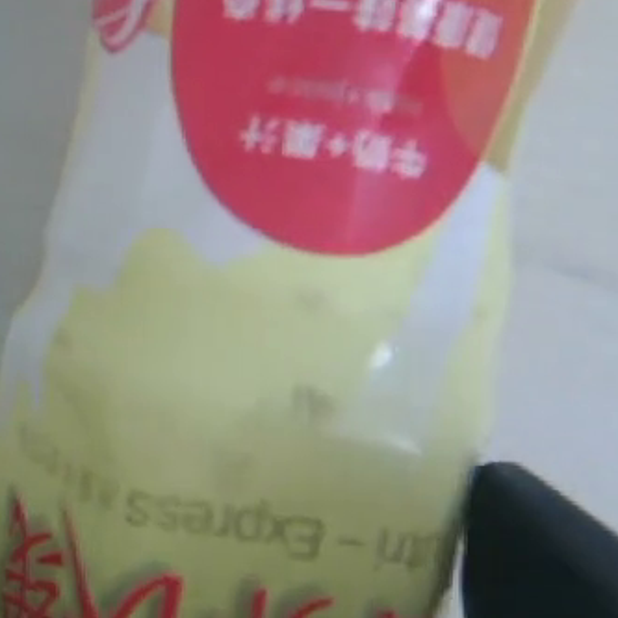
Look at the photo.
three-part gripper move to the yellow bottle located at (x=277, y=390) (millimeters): 6 right, 34 up and 23 back
